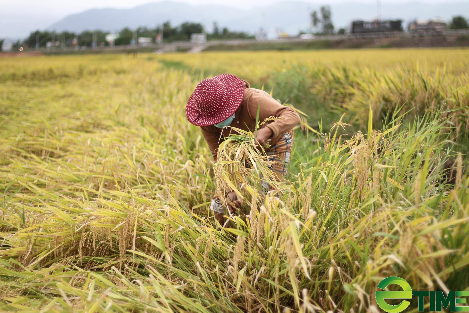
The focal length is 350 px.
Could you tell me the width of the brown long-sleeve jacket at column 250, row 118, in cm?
47.6cm

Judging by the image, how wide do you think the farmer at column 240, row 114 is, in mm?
403mm

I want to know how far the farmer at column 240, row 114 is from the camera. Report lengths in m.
1.848m

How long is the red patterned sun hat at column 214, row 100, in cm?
32.4cm

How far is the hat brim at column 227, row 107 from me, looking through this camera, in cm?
167.2cm

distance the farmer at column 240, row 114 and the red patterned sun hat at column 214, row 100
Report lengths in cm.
23.8cm

